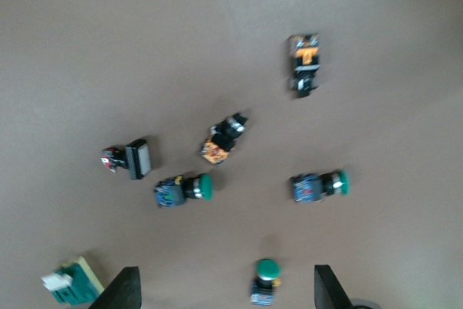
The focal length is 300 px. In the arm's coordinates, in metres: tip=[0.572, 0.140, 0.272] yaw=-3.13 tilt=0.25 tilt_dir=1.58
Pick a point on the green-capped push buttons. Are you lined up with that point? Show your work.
Green-capped push buttons: pixel (318, 185)
Going straight down, the gripper lands at: (236, 139)
Gap right in the picture ≈ 0.114 m
Gap up in the picture ≈ -0.067 m
Picture right, in the arm's axes = (cos(yaw), sin(yaw)) = (cos(-3.13), sin(-3.13)) = (-1.000, -0.012)
Picture up, in the arm's axes = (-sin(yaw), cos(yaw)) = (0.012, -1.000)
Move = gap right · picture right + gap up · picture up = 0.114 · (-1.000, -0.012) + (-0.067) · (0.012, -1.000) = (-0.115, 0.066) m
Target = tip + move = (0.572, 0.140) + (-0.115, 0.066) = (0.457, 0.206) m
Distance to move = √((-0.115)² + 0.066²) = 0.133 m
Lined up (within 0.02 m)? 0.133 ≥ 0.02, so no
